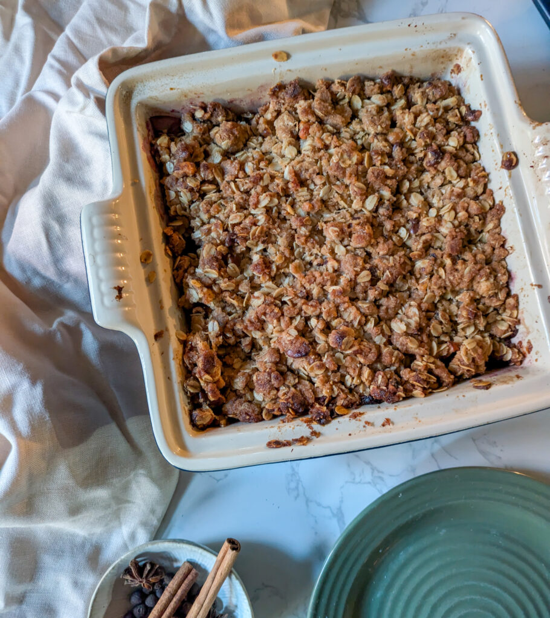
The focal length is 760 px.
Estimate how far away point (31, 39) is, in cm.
55.8
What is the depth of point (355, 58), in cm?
47.7
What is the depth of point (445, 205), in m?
0.48
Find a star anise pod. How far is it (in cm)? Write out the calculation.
Pixel: (142, 574)
Opposite edges: (121, 575), (164, 574)
Size in the image = √((164 − 121)² + (575 − 574)²) = 43 px
Actual size ≈ 3.0 cm
Distance = focal length × actual size / size in the image = 760 × 3.0 / 43 = 53.0 cm
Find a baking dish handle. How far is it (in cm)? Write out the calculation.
Pixel: (109, 264)
Opposite edges: (100, 201), (117, 330)
Size in the image = √((117 − 100)² + (330 − 201)²) = 130 px
Actual size ≈ 7.7 cm
Distance = focal length × actual size / size in the image = 760 × 7.7 / 130 = 45.0 cm
